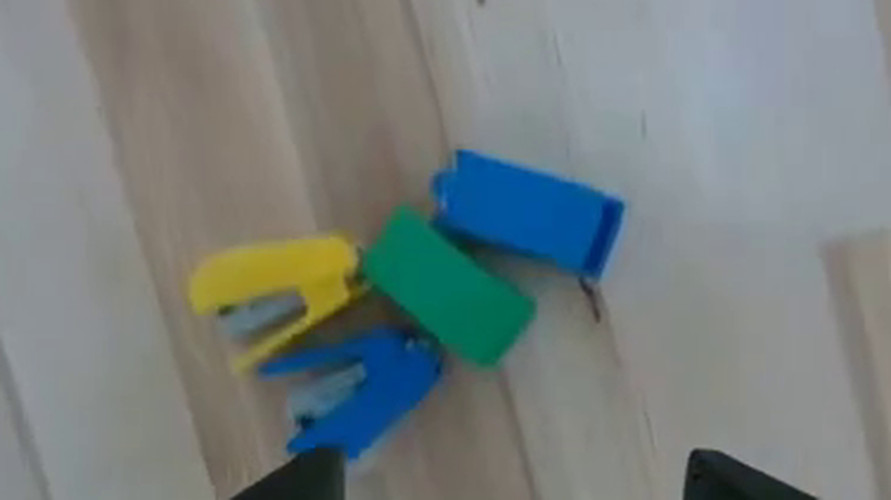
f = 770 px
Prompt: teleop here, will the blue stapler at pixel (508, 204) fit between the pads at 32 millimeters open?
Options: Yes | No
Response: Yes

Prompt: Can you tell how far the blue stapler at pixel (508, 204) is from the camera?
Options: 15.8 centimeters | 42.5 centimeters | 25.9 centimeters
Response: 15.8 centimeters

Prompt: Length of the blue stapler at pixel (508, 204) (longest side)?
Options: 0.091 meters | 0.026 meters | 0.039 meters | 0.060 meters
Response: 0.039 meters

